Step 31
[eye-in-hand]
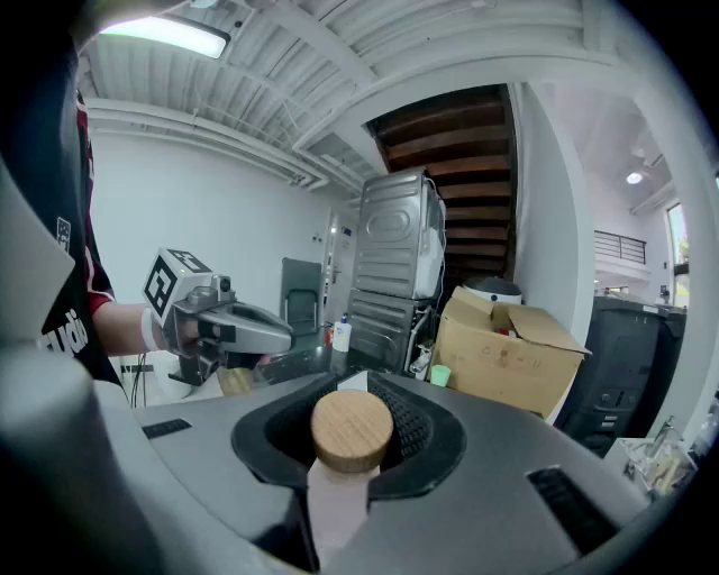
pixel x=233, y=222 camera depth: 1.7m.
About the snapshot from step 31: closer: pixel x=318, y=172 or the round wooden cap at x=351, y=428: The round wooden cap at x=351, y=428.
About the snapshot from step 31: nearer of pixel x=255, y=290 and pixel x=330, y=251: Pixel x=255, y=290.
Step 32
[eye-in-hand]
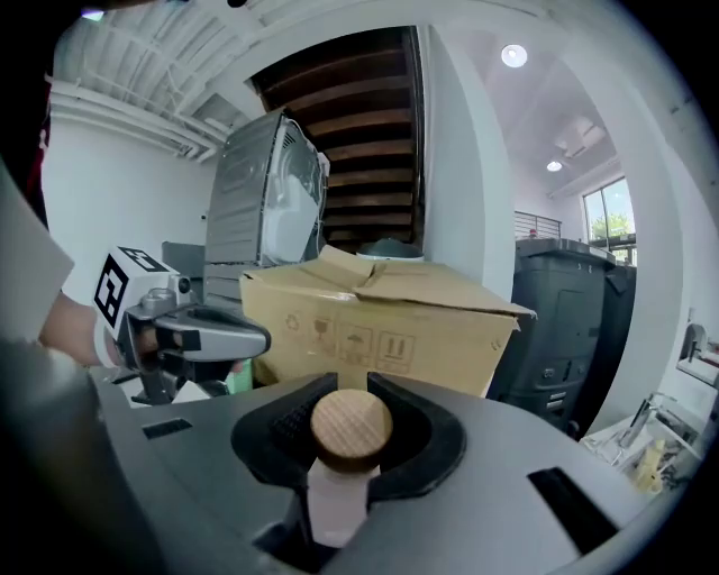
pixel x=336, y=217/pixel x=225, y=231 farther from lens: Pixel x=336, y=217.
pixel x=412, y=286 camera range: 0.3m.
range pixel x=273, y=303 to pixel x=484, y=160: 0.7m.
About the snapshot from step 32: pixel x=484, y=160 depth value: 0.4m.
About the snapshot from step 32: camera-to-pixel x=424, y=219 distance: 2.1m.
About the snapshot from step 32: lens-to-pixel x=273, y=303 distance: 0.3m.
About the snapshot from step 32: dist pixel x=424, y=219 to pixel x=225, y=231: 2.2m.
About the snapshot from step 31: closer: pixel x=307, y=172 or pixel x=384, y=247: Pixel x=384, y=247.
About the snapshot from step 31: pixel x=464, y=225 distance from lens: 1.9m.
